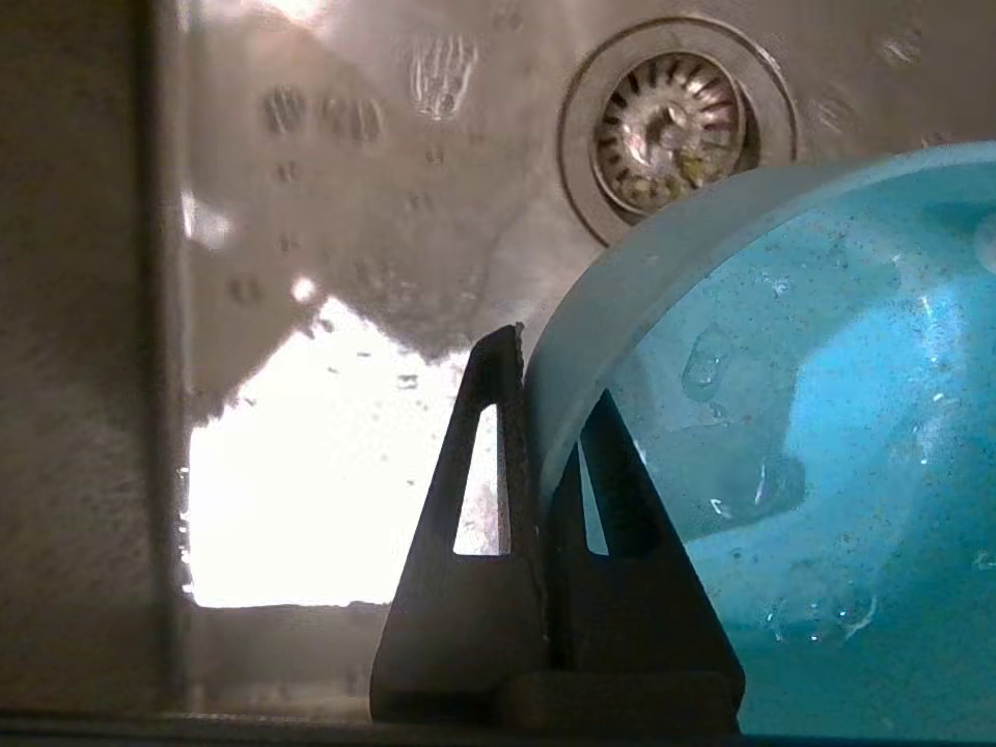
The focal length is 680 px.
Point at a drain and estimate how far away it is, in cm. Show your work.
Location: (680, 117)
Endpoints: (560, 163), (773, 66)
Apparent span = sqrt((773 - 560)**2 + (163 - 66)**2) = 234 px
Actual span ~ 11.6 cm
Depth = focal length * actual span / apparent span = 680 * 11.6 / 234 = 33.7 cm
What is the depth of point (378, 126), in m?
0.30
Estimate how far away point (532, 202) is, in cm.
31.6
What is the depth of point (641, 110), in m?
0.32
